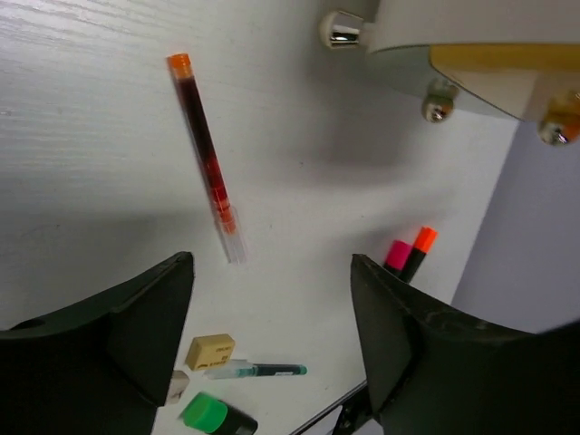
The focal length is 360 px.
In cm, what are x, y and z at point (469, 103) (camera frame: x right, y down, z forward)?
(13.4, -8.4, 25.3)

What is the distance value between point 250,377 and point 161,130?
0.245 m

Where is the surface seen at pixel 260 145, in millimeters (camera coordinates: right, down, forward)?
(-15, -51, 240)

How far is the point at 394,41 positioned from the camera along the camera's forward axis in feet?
0.565

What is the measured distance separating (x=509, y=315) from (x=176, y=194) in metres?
0.724

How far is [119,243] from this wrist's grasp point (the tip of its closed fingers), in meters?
0.099

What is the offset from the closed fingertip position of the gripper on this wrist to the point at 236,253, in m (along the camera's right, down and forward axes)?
(-0.029, 0.007, 0.112)

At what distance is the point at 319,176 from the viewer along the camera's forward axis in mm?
293

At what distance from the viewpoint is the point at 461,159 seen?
48.3 centimetres

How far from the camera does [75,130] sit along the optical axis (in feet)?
0.535

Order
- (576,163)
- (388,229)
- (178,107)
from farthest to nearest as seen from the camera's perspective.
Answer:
(576,163) → (388,229) → (178,107)

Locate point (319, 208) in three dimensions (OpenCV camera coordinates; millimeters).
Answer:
(31, -10, 309)

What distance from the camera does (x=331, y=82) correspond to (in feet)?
0.862

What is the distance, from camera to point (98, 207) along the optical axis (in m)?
0.183

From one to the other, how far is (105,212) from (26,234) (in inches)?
1.41

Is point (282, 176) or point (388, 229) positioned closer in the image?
point (282, 176)

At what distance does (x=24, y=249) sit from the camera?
16.7 cm

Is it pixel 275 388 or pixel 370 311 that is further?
pixel 275 388

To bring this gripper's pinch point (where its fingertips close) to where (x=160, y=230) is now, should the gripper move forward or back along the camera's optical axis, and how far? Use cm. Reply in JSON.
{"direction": "forward", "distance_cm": 6.3}

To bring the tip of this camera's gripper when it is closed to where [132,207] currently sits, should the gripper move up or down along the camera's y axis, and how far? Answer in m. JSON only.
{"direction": "up", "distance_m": 0.024}

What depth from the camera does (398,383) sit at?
0.084 m

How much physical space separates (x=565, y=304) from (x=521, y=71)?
0.666m

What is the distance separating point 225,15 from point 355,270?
0.152 m

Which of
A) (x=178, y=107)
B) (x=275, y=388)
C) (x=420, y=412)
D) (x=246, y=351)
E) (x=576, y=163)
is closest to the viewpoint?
(x=420, y=412)

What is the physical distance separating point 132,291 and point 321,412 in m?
0.460

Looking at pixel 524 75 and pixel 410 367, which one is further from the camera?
pixel 524 75

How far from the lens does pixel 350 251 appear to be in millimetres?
371
